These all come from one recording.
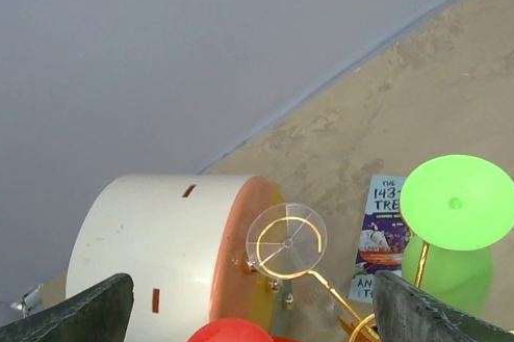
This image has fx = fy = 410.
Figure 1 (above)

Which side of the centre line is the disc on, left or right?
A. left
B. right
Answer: B.
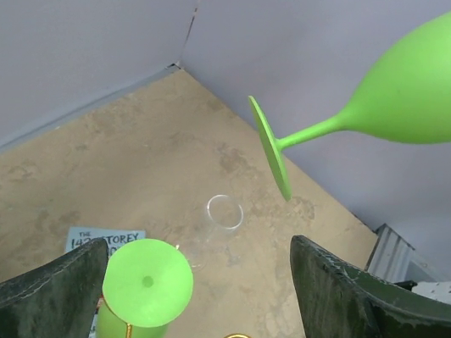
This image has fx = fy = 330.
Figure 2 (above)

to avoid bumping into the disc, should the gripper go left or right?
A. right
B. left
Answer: A.
